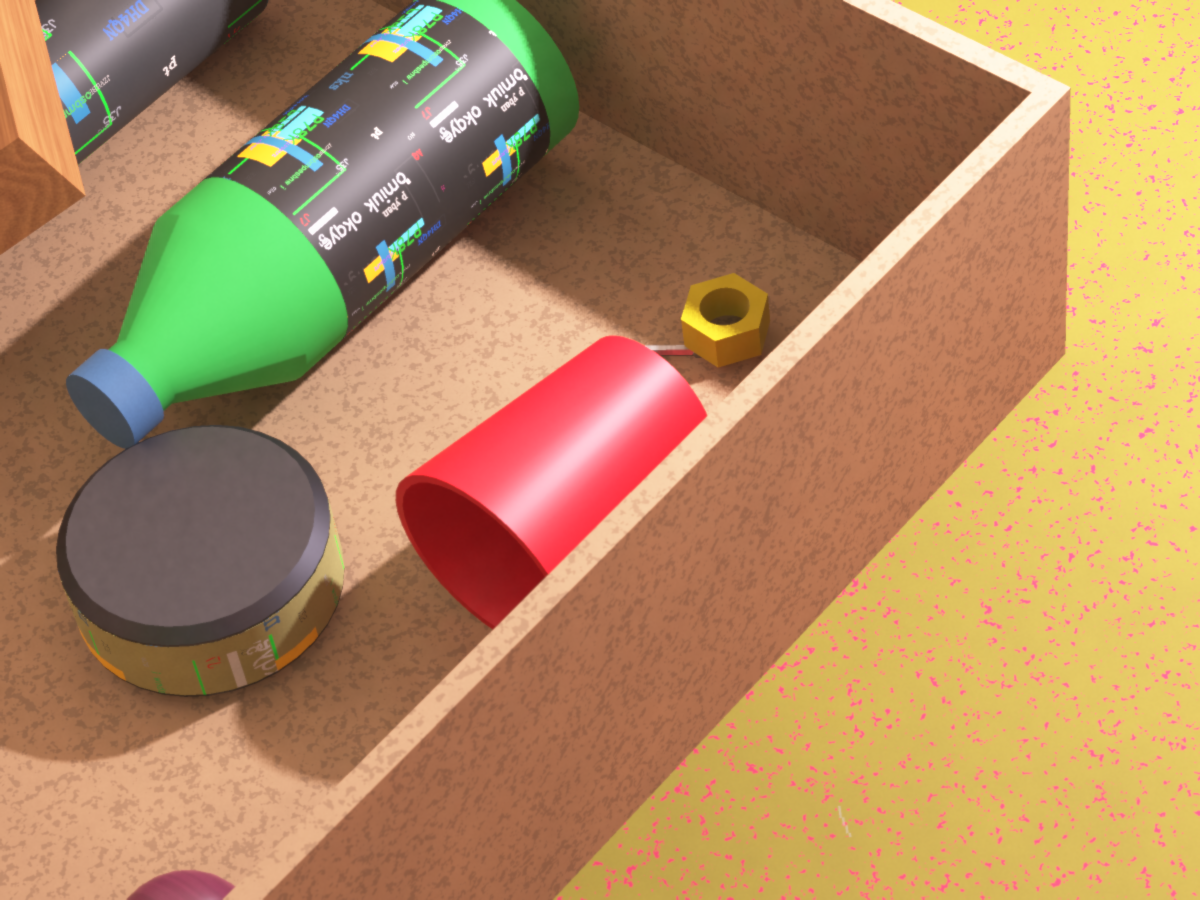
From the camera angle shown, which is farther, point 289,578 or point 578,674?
point 289,578

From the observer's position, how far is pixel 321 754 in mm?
950

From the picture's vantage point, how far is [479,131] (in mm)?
1031

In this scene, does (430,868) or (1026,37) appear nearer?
(430,868)

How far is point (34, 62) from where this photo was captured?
40.61 inches

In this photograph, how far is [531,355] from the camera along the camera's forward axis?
3.418ft

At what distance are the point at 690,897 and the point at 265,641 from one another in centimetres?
15.1

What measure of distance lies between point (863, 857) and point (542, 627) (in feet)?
0.463

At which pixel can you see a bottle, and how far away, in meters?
(331,209), 1.002 meters

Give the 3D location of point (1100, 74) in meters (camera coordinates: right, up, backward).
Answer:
(0.174, 0.131, -1.101)

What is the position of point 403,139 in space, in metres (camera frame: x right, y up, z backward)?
(-0.063, 0.100, -1.017)

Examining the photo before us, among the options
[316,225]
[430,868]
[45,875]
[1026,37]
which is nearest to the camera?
[430,868]

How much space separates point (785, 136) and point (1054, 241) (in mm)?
107

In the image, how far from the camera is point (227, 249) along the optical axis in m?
0.988

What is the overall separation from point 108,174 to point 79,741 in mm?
241

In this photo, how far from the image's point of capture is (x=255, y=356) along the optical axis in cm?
99.8

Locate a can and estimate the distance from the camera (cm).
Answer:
[201,560], 95.7 cm

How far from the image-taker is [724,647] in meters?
0.924

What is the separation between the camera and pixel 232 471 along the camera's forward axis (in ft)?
3.207
